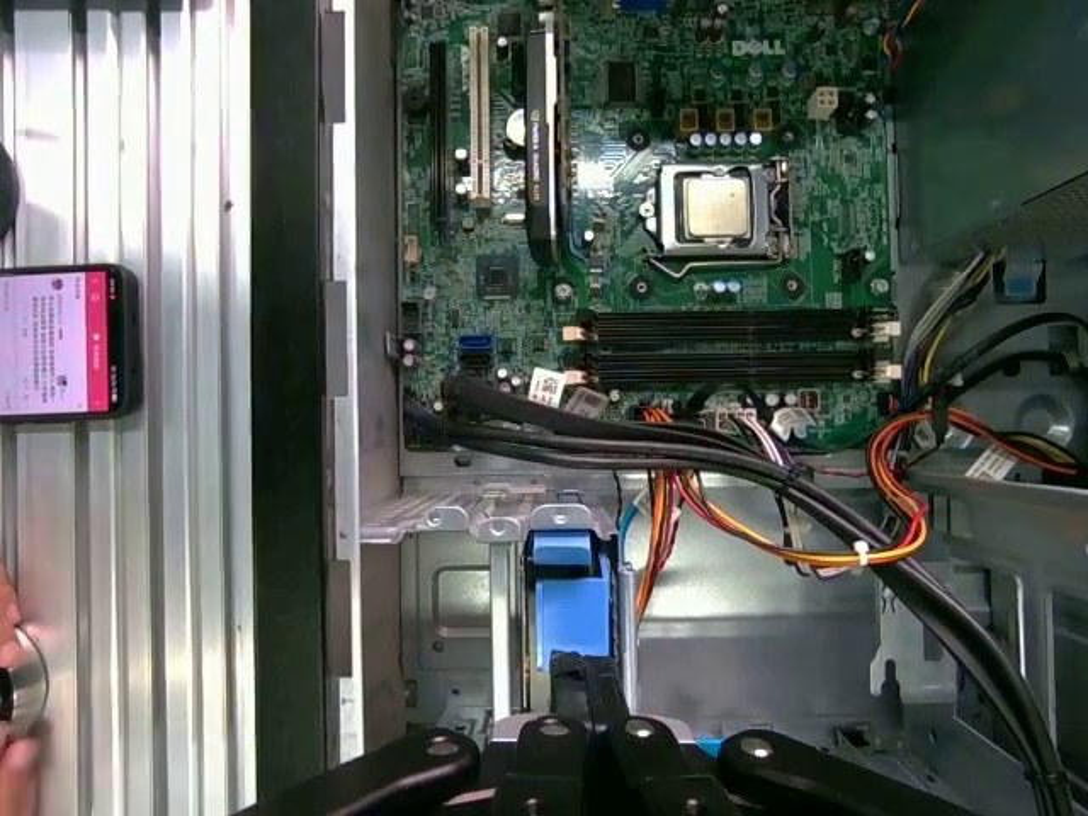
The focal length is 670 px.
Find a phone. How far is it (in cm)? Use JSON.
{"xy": [60, 340], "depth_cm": 34.4}
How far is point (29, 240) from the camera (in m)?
0.358
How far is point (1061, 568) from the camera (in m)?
0.226
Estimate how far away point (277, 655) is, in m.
0.177
